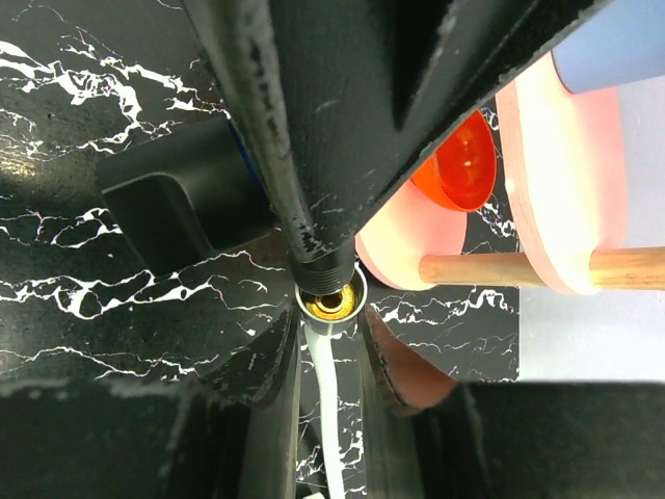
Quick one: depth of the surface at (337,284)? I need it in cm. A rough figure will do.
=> 12 cm
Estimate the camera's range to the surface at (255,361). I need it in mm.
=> 90 mm
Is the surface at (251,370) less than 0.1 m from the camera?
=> Yes
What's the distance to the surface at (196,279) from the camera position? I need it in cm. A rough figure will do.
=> 31 cm
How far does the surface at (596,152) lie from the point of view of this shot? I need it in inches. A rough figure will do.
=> 13 in
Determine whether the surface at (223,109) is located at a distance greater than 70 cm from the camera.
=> No
